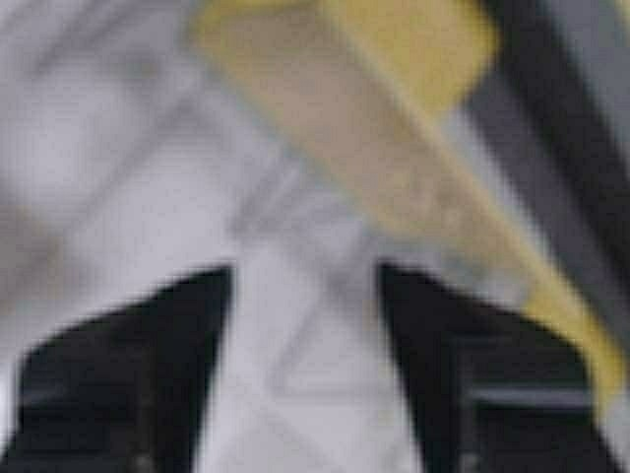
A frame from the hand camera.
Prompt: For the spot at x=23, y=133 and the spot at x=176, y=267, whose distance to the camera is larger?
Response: the spot at x=176, y=267

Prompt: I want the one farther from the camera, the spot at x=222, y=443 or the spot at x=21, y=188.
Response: the spot at x=222, y=443

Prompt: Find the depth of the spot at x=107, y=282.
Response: 1150 mm

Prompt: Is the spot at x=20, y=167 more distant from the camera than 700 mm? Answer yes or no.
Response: yes

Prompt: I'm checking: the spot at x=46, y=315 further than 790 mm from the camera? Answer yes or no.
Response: yes

